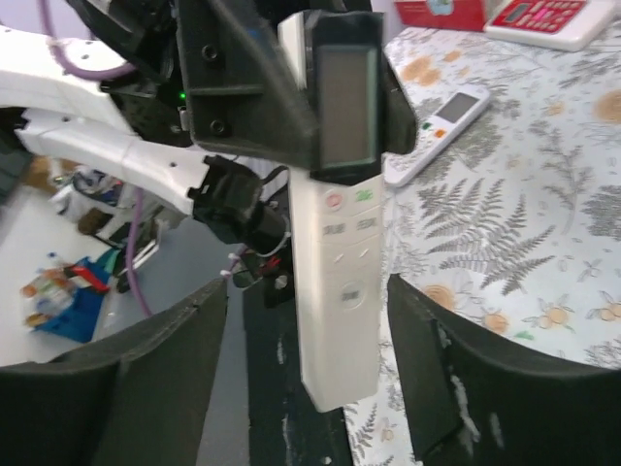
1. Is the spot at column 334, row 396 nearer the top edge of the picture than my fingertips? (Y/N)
N.
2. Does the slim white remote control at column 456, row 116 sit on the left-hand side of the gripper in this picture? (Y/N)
N
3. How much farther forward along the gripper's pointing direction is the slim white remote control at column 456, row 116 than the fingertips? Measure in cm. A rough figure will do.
29 centimeters from the fingertips.
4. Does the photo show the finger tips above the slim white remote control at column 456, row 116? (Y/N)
N.
